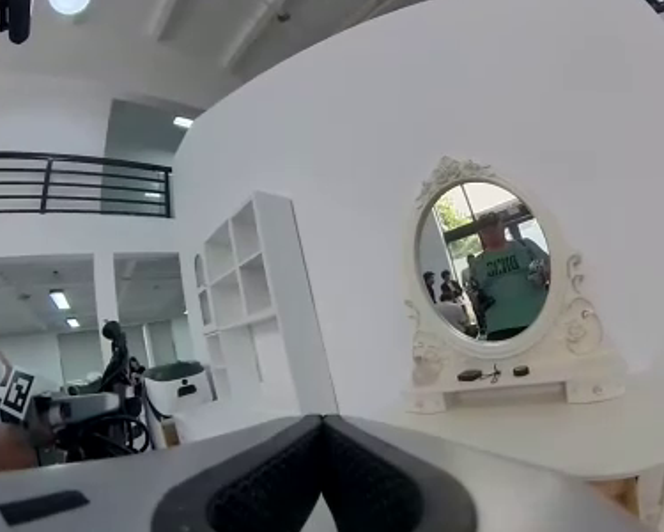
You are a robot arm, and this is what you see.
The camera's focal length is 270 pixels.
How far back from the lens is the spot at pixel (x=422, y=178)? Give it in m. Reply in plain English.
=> It's about 1.02m away.
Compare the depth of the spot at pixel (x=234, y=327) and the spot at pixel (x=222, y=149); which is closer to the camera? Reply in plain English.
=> The spot at pixel (x=234, y=327).
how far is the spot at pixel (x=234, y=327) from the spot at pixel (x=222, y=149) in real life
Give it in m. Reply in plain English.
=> ~1.54m
